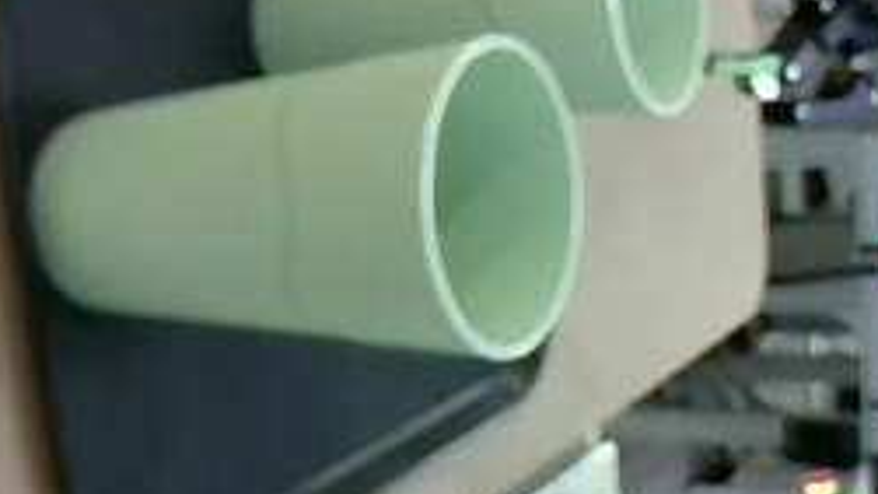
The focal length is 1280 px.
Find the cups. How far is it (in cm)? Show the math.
Position in the image: (309, 190)
Opposite edges: (306, 71), (306, 334)
Size in pixels = 334 − 71 = 263 px
Real size ≈ 7.2 cm
Depth = focal length × real size ÷ size in pixels = 1280 × 7.2 ÷ 263 = 35.0 cm
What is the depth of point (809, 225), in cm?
233.4
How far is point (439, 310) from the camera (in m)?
0.317
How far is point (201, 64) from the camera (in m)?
0.450
